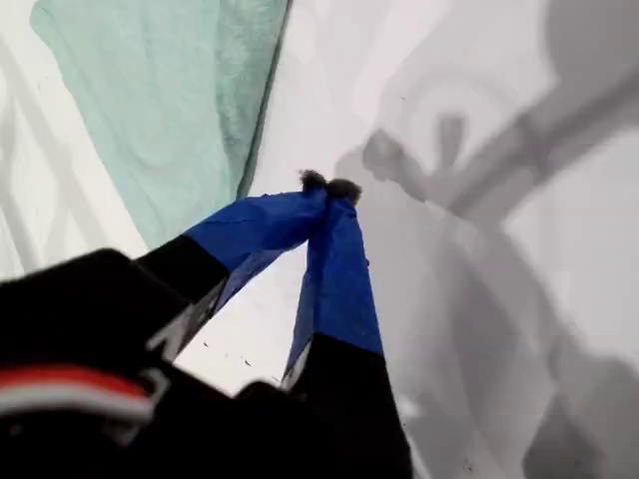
depth to the spot at <297, 125>:
8.0 inches
the spot at <629, 326>-the spot at <271, 29> closer to camera:
The spot at <629, 326>
pixel of the white table:
<559, 300>
